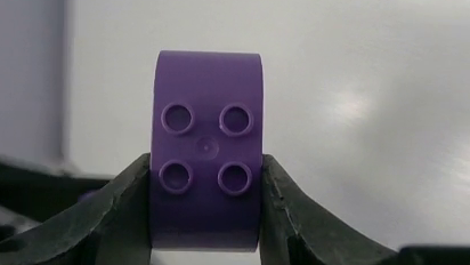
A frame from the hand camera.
Set the gripper width for the purple lego: how wide is it? Round it.
0.03m
Could you tell me how long the purple lego is in the real world? Round it.
0.06m
